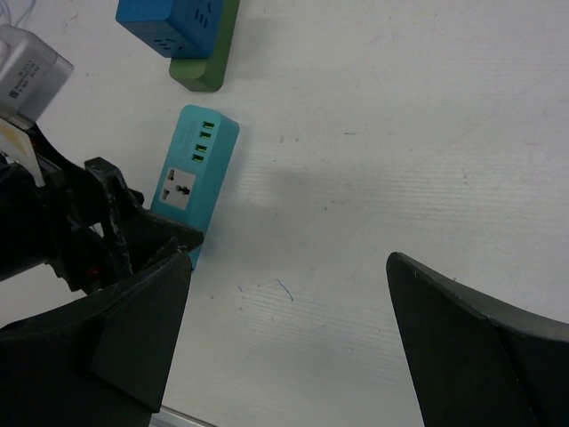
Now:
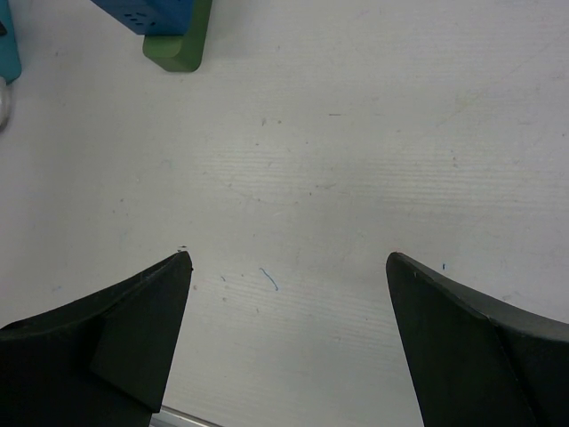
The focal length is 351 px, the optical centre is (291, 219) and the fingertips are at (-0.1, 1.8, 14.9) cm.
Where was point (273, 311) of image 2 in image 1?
[288, 321]
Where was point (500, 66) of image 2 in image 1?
[508, 89]
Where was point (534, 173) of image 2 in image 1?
[543, 191]
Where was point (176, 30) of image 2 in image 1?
[201, 54]
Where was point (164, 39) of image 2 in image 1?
[189, 62]
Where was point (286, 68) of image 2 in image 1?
[304, 89]
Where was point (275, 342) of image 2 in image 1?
[288, 351]
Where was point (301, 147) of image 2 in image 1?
[317, 163]
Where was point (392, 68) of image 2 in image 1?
[405, 90]
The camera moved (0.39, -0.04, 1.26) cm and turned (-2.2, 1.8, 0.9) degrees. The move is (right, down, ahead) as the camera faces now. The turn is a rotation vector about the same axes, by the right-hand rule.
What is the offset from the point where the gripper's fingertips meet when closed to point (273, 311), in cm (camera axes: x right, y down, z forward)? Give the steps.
Same point in image 1: (288, 321)
Lens distortion: small
Corrected for the turn = (288, 321) rotated by (2.2, -1.8, -0.9) degrees = (279, 307)
Disparity in x = 279 - 273 = 6 px, too small to triangulate
Estimated depth ~ 28.9 cm
Right of the camera = (x - centre x) * depth / focal length = (273 - 291) * 28.9 / 351 = -1.5 cm
Down from the camera = (y - centre y) * depth / focal length = (311 - 219) * 28.9 / 351 = 7.6 cm
From the fingertips = (right, down, depth) - fingertips = (-1.5, 7.6, 28.9) - (-0.1, 1.8, 14.9) = (-1.4, 5.8, 14.0) cm
Between the fingers? no
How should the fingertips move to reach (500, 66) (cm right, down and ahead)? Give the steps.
Same point in image 1: (508, 89)
Lens distortion: small
Corrected for the turn = (508, 89) rotated by (2.2, -1.8, -0.9) degrees = (494, 73)
Disparity in y = 73 - 66 = 7 px, too small to triangulate
Estimated depth ~ 23.9 cm
Right of the camera ~ 14.4 cm
Down from the camera ~ -10.6 cm
From the fingertips = (right, down, depth) - fingertips = (14.4, -10.6, 23.9) - (-0.1, 1.8, 14.9) = (14.5, -12.4, 9.0) cm
Between the fingers? no
